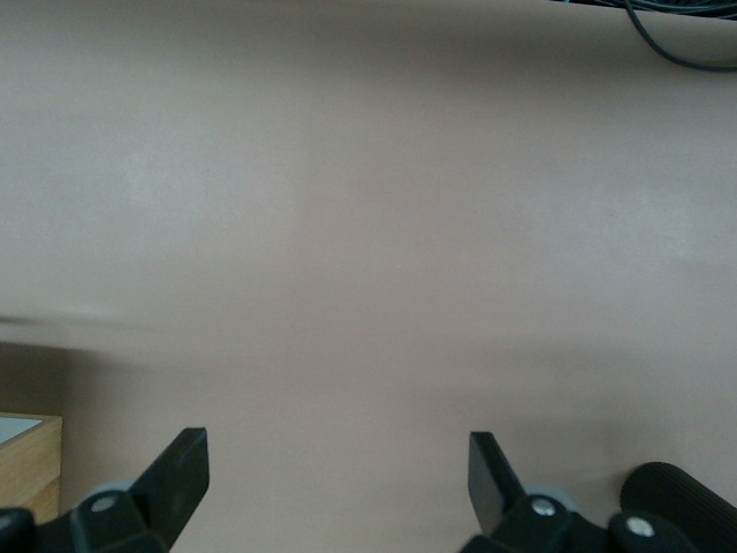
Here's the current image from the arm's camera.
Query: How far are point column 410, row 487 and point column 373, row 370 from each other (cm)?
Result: It comes to 15.8 centimetres.
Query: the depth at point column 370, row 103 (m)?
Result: That's 0.522 metres.
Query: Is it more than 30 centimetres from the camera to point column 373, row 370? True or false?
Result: True
